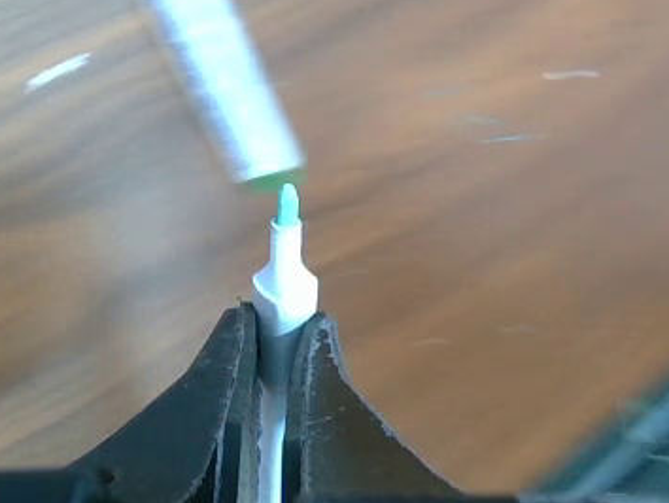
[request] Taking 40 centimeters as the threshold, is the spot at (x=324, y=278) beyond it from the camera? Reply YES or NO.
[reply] NO
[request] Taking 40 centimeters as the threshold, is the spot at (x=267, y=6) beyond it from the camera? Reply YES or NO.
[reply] NO
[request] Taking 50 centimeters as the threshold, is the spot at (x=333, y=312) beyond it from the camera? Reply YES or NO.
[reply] NO
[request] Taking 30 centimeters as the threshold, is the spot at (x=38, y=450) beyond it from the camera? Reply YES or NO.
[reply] NO
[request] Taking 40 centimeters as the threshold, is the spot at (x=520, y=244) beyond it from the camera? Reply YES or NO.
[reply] NO
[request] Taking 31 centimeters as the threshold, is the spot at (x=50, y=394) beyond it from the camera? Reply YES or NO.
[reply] NO
